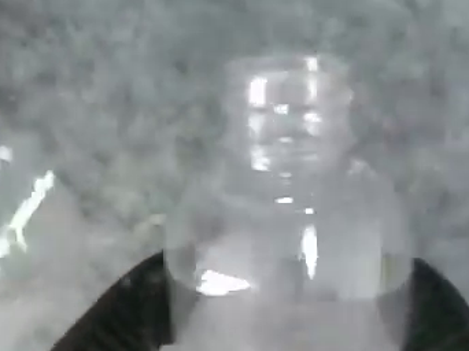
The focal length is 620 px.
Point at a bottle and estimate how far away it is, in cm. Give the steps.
Location: (287, 248)
Endpoints: (171, 274), (408, 280)
Apparent size = √((408 - 171)² + (280 - 274)²) = 237 px
True size ≈ 4.7 cm
Depth = focal length × true size / apparent size = 620 × 4.7 / 237 = 12.3 cm
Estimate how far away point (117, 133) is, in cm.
12.6
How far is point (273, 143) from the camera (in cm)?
11.7
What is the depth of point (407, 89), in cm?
12.0
